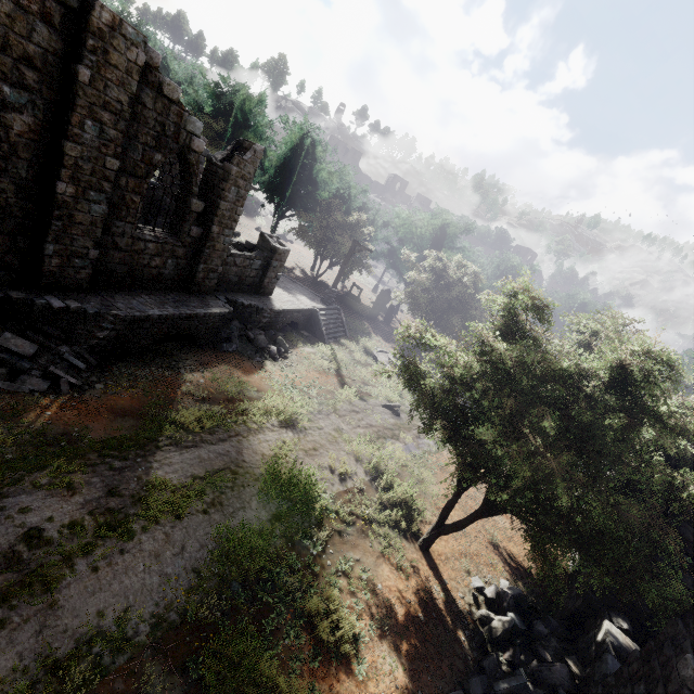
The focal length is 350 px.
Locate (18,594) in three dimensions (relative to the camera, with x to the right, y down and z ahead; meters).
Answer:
(-4.64, 3.51, 4.91)

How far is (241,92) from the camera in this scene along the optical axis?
31062mm

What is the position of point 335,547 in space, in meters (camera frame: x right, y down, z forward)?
(-0.28, 4.92, 8.53)

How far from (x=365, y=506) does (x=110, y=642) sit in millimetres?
6665

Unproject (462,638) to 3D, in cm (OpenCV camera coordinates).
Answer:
(265, 667, 795)

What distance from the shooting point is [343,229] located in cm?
3269

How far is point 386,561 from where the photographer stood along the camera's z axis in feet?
29.2

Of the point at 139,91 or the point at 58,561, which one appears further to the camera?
the point at 139,91

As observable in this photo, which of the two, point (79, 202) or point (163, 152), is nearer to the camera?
point (79, 202)

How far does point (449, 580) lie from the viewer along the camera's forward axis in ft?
30.6

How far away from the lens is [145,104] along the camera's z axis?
382 inches

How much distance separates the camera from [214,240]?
1409 cm

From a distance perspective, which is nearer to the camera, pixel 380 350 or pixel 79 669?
pixel 79 669

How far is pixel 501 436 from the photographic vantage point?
20.7ft

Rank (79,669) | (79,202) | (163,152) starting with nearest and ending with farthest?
(79,669)
(79,202)
(163,152)

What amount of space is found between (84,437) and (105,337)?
142 inches

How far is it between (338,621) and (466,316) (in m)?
25.0

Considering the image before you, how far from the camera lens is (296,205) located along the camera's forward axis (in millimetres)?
35969

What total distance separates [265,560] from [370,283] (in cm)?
4912

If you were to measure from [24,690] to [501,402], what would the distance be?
26.7 feet

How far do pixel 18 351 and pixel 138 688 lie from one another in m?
7.91

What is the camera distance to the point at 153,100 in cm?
980

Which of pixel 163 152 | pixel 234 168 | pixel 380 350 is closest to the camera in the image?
pixel 163 152
